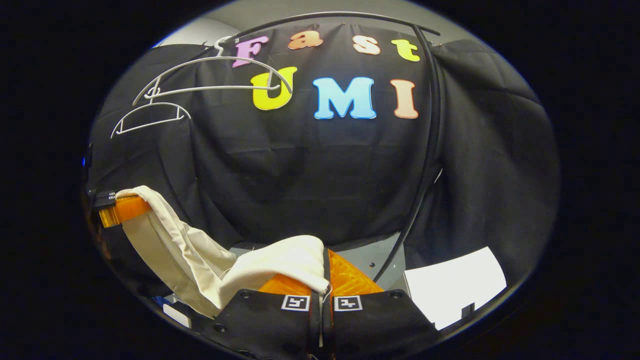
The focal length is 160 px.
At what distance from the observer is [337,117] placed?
30.79 inches

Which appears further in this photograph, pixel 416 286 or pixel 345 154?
pixel 345 154

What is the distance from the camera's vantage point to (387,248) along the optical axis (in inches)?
47.95

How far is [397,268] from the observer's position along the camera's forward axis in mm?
1039

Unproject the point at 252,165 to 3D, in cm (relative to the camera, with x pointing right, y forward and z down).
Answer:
(-42.4, 91.0, -12.4)

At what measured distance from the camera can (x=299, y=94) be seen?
739 mm

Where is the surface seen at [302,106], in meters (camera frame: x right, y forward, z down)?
(-0.101, 0.769, -0.471)

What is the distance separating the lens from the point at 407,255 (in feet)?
3.61

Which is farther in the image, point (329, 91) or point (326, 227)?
point (326, 227)

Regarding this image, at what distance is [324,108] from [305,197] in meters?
0.62

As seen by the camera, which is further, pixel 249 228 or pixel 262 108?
pixel 249 228

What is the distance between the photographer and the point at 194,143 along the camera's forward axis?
0.81 metres

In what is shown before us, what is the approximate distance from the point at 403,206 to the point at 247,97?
4.286ft

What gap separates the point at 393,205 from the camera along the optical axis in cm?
103.5

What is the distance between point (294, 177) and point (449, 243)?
1.05 metres

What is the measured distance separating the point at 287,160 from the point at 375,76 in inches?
29.47

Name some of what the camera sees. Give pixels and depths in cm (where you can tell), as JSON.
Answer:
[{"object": "grey base plate", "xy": [372, 256], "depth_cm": 117.4}, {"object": "white sheet", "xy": [453, 287]}]

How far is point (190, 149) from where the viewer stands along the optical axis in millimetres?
838
